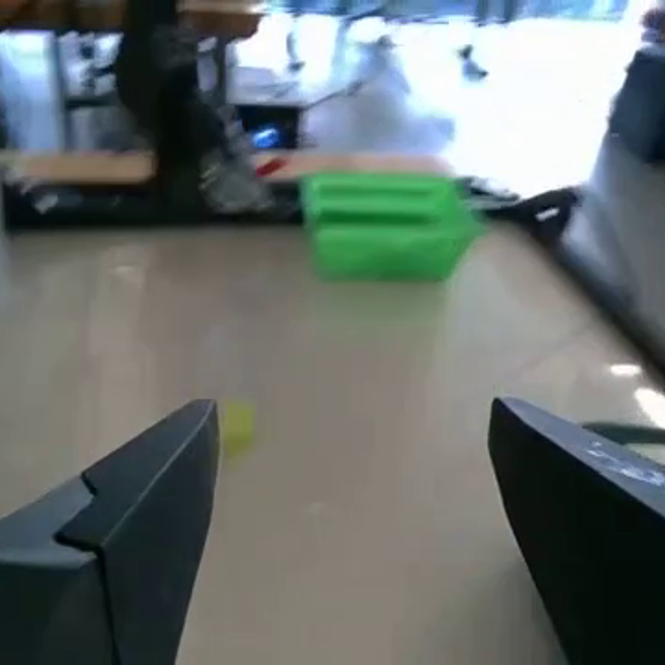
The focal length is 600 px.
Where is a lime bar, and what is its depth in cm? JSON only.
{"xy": [409, 241], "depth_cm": 51.8}
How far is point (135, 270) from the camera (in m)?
0.523
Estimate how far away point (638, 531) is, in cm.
6.7
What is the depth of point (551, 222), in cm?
63.7
